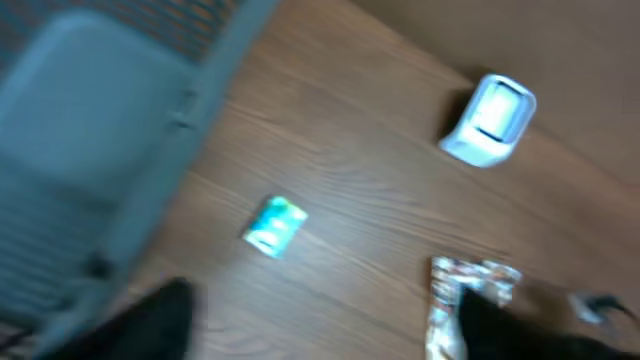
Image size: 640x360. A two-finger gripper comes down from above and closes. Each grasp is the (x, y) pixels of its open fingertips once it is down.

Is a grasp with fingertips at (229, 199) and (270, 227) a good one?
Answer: No

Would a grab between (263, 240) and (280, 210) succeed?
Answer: No

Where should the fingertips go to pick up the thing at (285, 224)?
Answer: [[253, 211], [293, 239]]

